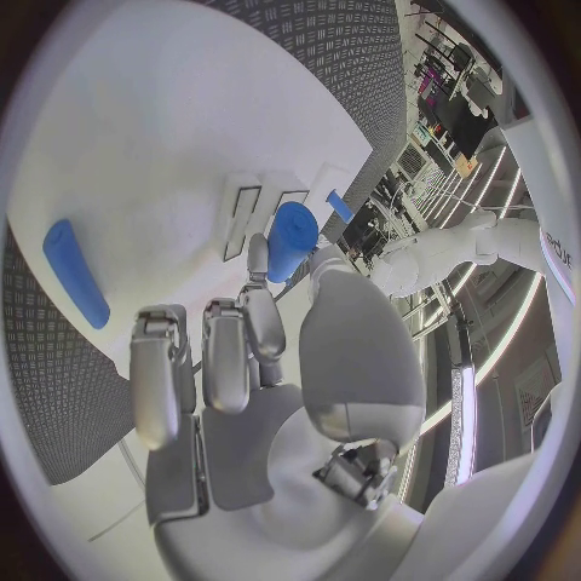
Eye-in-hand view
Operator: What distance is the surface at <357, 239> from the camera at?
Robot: 165.4 centimeters
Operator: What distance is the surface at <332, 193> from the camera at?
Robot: 21.3 centimeters
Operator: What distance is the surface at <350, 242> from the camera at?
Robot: 173.4 centimeters
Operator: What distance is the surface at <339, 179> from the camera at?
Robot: 21.7 centimeters
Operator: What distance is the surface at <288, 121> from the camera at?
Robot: 8.9 centimeters
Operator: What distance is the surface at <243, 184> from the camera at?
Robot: 9.2 centimeters
